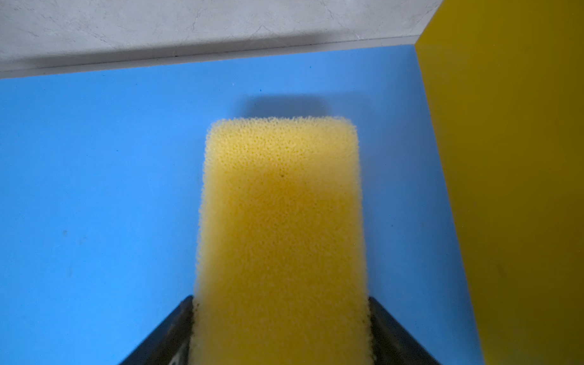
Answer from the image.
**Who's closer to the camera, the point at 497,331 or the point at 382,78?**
point at 497,331

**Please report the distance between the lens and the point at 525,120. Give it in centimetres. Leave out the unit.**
8.0

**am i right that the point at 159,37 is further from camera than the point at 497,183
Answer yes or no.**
Yes

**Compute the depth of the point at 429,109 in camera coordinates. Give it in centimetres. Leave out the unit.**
13.0

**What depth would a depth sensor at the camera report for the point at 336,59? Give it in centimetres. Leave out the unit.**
13.9

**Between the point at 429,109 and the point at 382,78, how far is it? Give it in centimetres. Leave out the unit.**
3.2

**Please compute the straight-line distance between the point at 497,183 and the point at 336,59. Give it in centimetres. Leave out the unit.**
10.4

